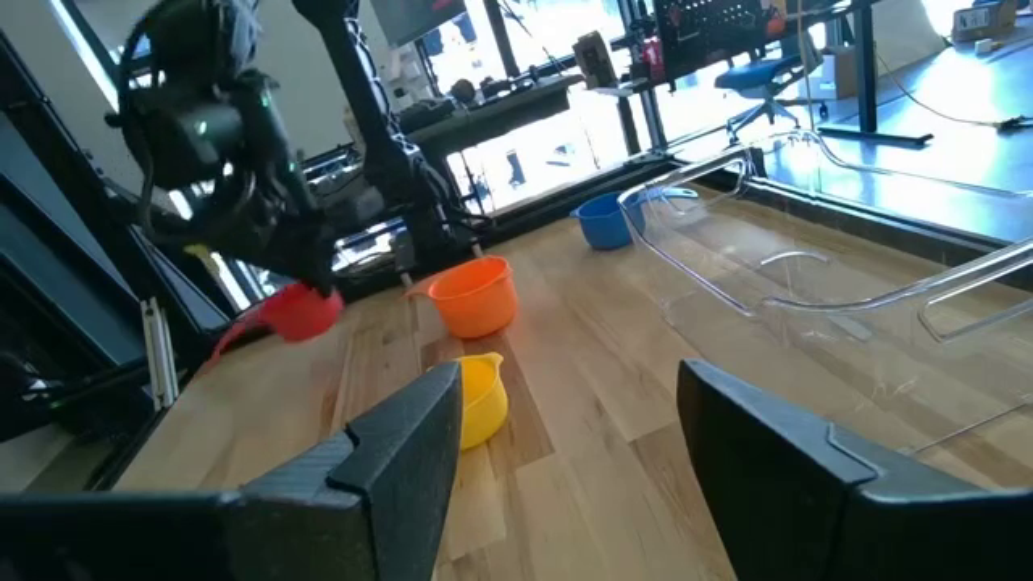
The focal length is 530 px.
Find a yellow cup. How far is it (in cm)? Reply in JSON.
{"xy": [486, 402], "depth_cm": 36.7}
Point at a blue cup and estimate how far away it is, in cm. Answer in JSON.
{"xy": [604, 226], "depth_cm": 59.7}
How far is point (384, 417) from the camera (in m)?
0.077
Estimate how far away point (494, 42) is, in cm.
166.5
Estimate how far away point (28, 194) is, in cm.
228.8
